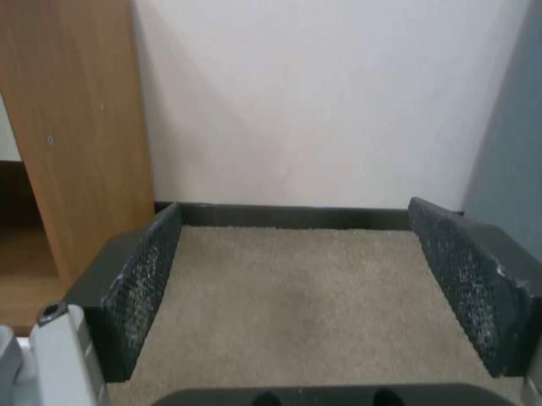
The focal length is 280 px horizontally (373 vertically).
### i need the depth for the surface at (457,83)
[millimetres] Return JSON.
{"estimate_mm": 638}

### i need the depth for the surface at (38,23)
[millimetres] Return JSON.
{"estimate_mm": 329}

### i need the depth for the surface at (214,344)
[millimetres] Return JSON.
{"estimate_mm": 511}

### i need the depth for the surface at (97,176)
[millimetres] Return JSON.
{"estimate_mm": 462}

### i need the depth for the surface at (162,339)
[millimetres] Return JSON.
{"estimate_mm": 513}

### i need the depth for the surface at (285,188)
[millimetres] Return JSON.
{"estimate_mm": 731}

